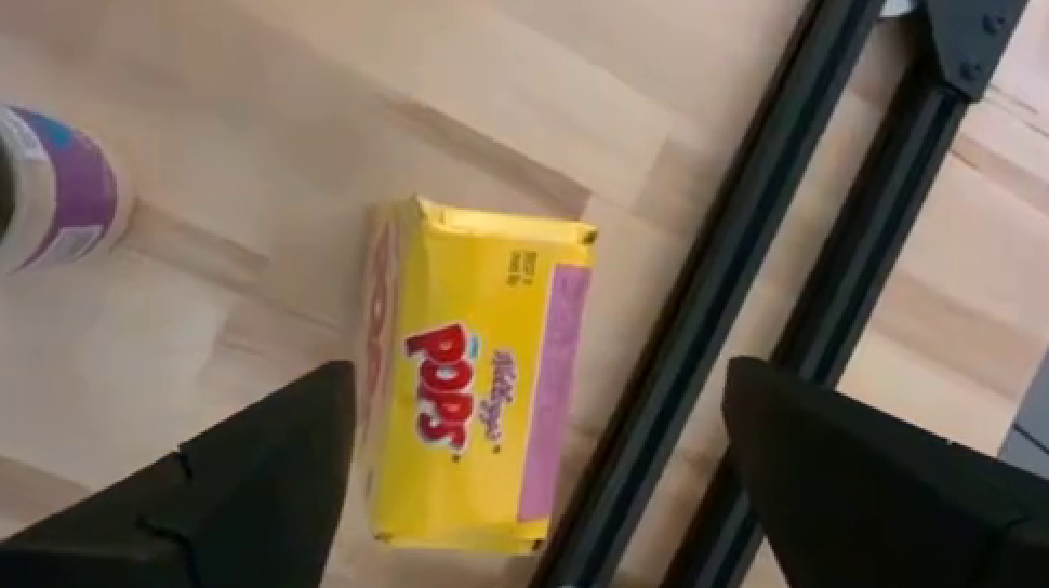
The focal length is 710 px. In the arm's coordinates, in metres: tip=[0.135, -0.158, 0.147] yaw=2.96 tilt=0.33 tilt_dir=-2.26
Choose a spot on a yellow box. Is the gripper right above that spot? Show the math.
Yellow box: at (479, 277)
Going straight down, the gripper lands at: (514, 362)
Error right in the picture: about -0.007 m
Error up in the picture: about 0.017 m
Picture right, in the arm's axes = (cos(yaw), sin(yaw)) = (cos(2.96), sin(2.96)) = (-0.984, 0.181)
Picture up, in the arm's axes = (-sin(yaw), cos(yaw)) = (-0.181, -0.984)
Move = error right * picture right + error up * picture up = -0.007 * (-0.984, 0.181) + 0.017 * (-0.181, -0.984) = (0.004, -0.018) m
Goal = tip + move = (0.135, -0.158) + (0.004, -0.018) = (0.139, -0.176) m
Distance to move = sqrt(0.004^2 + (-0.018)^2) = 0.018 m
Lined up (within 0.02 m)? 0.018 < 0.02, so yes
